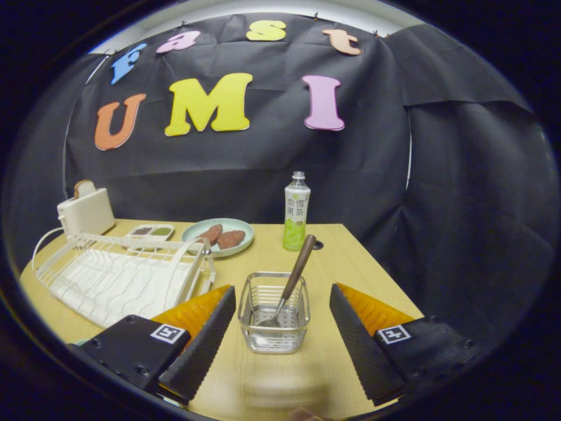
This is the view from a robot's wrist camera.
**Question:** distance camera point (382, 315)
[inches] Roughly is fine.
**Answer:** It's roughly 3 inches from the lens.

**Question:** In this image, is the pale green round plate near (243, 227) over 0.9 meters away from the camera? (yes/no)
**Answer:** No.

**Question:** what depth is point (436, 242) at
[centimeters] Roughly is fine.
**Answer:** I'd say 53 centimeters.

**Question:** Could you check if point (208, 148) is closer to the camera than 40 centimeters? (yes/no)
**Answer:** No.

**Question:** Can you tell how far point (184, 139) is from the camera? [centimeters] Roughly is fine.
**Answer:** About 61 centimeters from the camera.

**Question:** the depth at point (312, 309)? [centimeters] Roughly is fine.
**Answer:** That's 26 centimeters.

